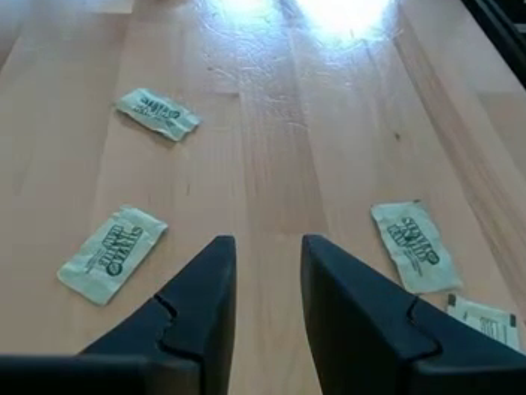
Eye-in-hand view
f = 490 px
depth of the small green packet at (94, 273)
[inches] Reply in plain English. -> The depth of the small green packet at (94, 273) is 10.5 inches.
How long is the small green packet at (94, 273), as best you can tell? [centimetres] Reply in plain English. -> The physical length of the small green packet at (94, 273) comes to roughly 6.3 centimetres.
